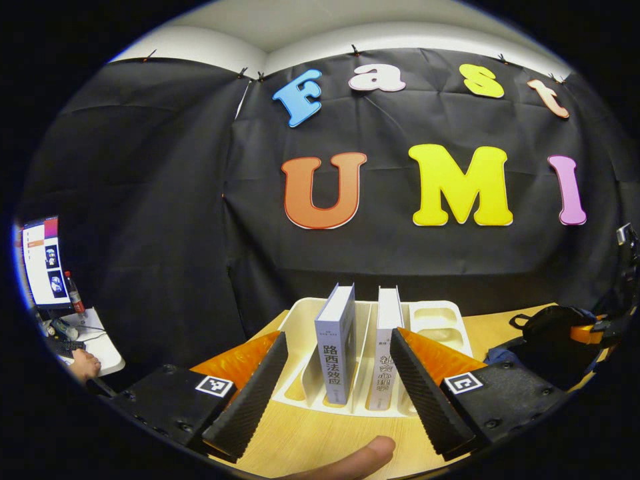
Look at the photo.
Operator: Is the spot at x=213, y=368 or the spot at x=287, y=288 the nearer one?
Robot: the spot at x=213, y=368
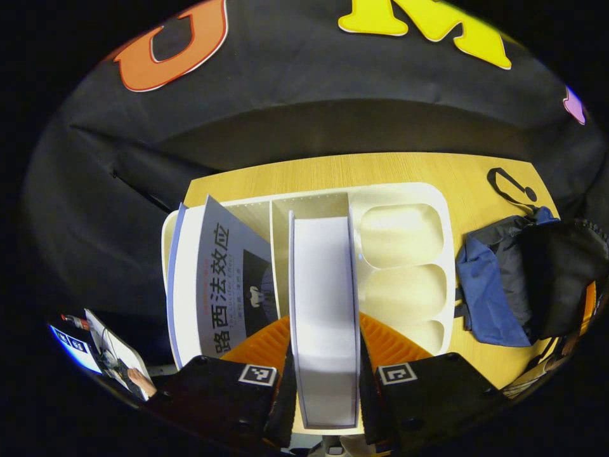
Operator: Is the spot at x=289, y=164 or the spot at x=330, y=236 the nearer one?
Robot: the spot at x=330, y=236
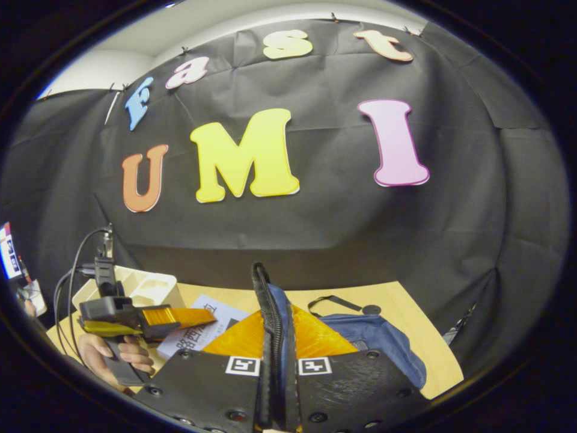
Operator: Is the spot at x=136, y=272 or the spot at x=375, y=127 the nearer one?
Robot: the spot at x=136, y=272
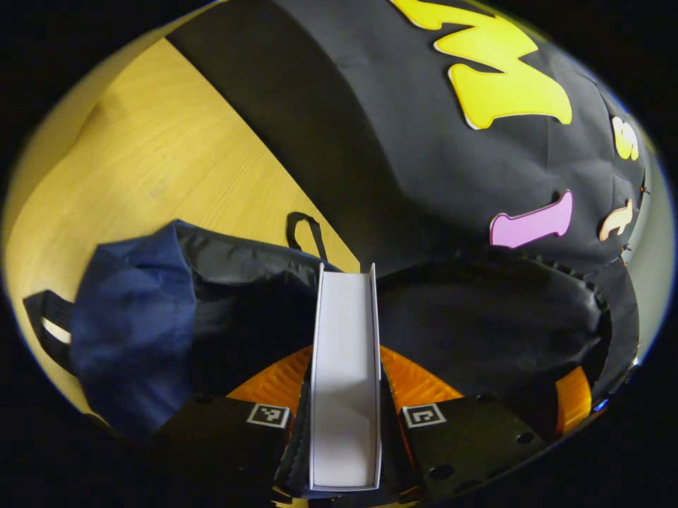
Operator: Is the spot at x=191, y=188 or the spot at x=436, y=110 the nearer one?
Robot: the spot at x=191, y=188
